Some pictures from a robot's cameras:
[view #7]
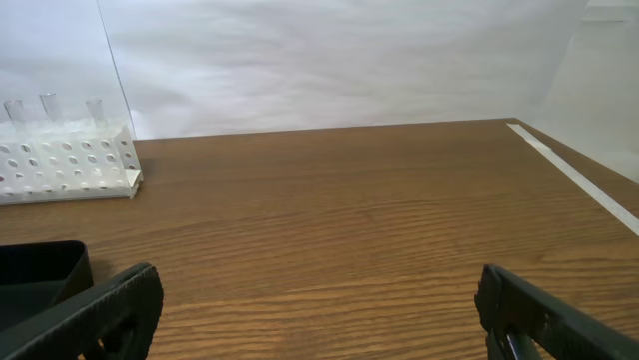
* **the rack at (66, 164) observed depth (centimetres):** 40.2
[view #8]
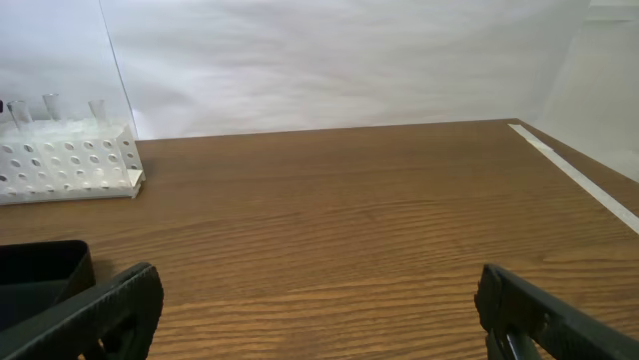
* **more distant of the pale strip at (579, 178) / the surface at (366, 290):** pale strip at (579, 178)
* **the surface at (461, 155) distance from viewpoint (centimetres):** 55.6
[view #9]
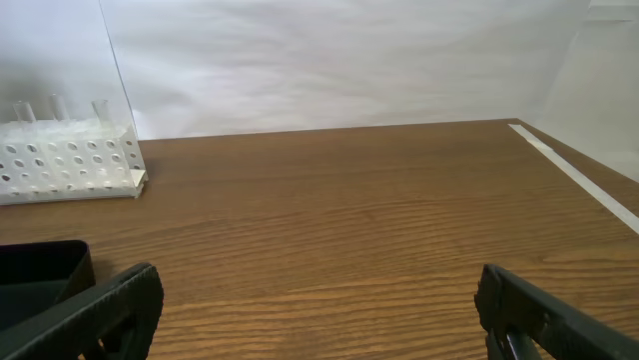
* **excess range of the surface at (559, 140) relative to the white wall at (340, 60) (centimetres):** 10.5
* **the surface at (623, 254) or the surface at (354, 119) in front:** surface at (623, 254)
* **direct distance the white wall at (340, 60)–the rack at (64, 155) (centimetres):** 43.5
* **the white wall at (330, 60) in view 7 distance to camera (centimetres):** 57.7
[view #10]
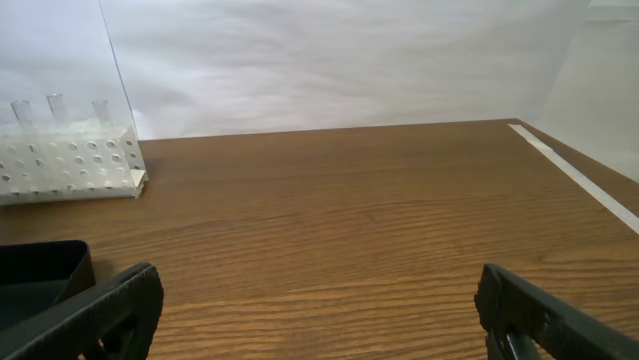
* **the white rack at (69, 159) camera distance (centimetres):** 40.0
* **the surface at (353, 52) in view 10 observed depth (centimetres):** 57.6
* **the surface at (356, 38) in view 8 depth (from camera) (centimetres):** 56.4
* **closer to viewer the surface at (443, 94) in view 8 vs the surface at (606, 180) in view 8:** surface at (606, 180) in view 8
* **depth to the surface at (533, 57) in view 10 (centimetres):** 64.3
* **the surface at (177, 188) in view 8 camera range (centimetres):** 45.8
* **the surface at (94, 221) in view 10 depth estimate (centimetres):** 39.4
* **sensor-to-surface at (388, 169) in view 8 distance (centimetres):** 51.2
